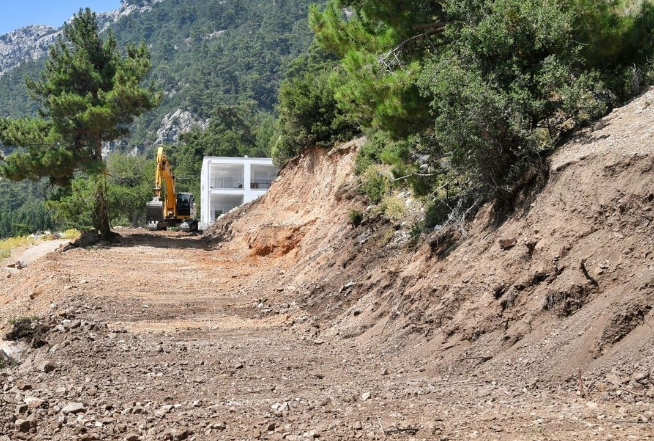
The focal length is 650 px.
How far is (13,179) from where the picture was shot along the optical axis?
949 inches

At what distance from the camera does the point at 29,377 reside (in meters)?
7.25

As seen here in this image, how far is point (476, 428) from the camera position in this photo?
15.5 feet

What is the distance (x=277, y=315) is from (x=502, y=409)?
728 centimetres

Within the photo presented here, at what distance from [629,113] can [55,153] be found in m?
20.3

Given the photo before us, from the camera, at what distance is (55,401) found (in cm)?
593

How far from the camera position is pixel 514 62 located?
9373 millimetres

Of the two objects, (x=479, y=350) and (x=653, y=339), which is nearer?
(x=653, y=339)

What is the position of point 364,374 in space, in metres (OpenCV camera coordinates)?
(0.42, 1.73, 7.22)

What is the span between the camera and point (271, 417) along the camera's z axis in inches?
215

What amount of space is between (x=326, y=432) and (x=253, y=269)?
13.4 m

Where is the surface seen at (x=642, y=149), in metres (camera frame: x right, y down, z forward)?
(3.47, -0.77, 7.22)

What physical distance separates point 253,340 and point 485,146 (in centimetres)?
443

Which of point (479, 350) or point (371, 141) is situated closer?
point (479, 350)

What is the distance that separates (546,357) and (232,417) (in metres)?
2.91

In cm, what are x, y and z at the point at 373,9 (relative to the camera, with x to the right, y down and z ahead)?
(80, -364, 1128)

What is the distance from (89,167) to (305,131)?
329 inches

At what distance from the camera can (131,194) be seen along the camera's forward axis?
183ft

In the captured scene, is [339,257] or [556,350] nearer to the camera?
[556,350]

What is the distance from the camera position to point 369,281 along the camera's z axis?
11.1 meters

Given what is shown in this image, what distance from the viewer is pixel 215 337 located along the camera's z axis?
10.1 meters

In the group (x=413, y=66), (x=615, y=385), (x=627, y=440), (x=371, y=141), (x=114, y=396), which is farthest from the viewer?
(x=371, y=141)

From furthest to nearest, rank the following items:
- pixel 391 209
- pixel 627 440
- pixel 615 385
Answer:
pixel 391 209 > pixel 615 385 > pixel 627 440
